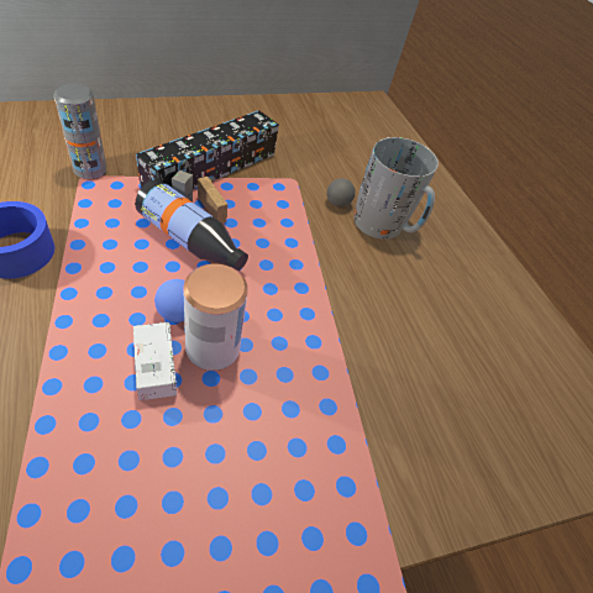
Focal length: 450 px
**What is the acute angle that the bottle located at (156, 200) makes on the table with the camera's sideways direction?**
38 degrees

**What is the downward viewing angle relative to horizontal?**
50 degrees

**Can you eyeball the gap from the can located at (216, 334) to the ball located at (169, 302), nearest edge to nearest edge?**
10 mm

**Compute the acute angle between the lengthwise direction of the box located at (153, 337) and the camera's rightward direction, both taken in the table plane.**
75 degrees

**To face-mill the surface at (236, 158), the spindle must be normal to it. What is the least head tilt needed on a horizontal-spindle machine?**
0 degrees

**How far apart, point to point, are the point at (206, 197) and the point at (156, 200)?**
88 mm

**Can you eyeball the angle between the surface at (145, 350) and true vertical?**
90 degrees

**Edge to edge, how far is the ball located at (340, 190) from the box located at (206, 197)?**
171 mm

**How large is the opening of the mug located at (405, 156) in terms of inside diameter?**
89 mm

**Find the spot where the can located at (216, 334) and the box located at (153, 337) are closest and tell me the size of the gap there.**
16 mm

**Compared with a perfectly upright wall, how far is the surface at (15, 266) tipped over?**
0 degrees

